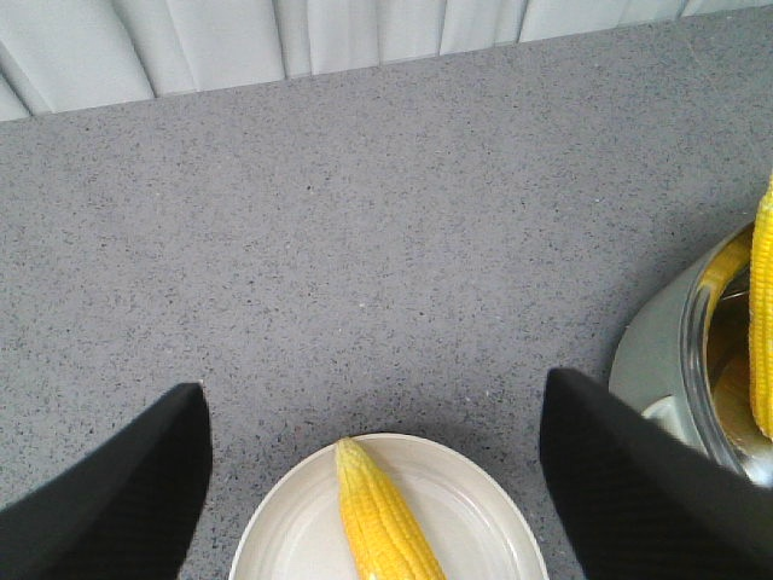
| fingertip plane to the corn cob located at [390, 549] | 0.152 meters |
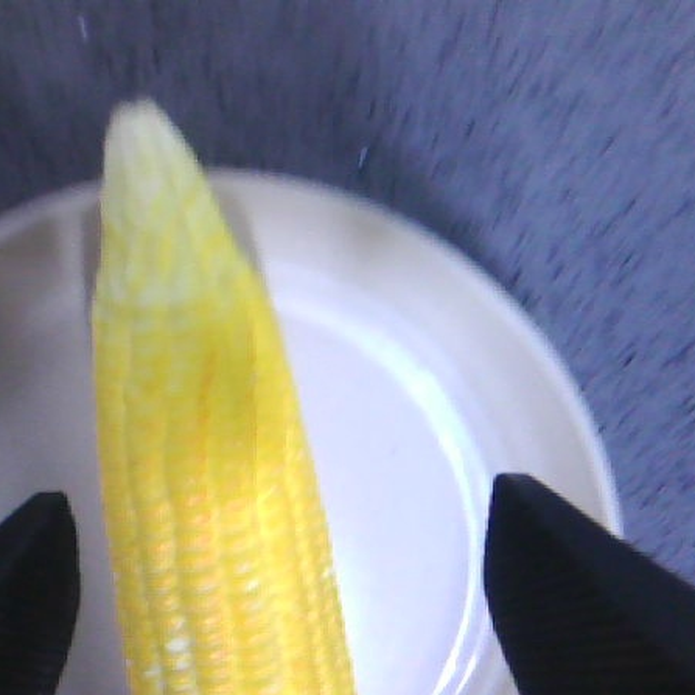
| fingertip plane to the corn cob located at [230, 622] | 0.012 meters |
